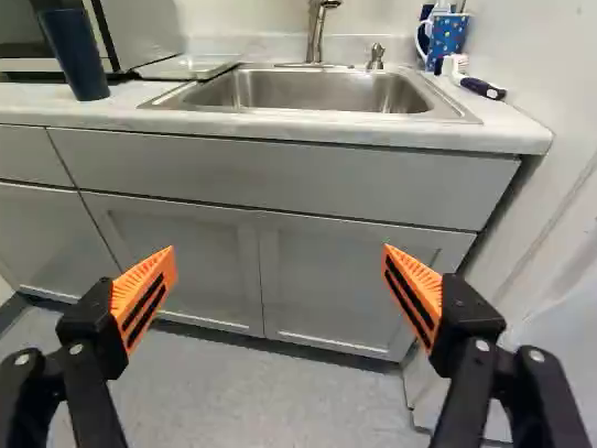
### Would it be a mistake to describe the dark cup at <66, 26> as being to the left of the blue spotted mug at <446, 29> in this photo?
no

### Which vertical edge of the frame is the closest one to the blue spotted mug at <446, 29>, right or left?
right

